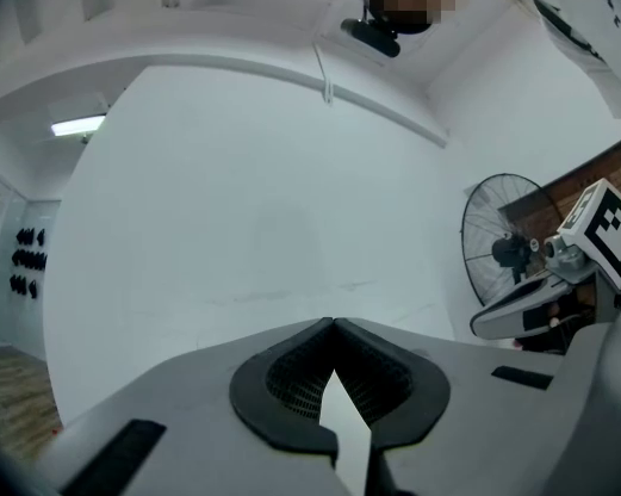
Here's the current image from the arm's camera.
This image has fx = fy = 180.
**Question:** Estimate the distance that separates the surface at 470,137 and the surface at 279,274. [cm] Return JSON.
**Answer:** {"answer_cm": 203.7}

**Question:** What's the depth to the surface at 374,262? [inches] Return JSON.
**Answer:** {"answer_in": 24.7}

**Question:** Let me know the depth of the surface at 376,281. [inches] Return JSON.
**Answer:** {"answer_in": 23.9}

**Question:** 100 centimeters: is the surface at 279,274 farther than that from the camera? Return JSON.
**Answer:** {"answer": false}

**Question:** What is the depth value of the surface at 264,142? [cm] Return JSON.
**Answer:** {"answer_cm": 60.6}

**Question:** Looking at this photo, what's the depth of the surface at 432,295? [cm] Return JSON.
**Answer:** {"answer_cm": 68.7}

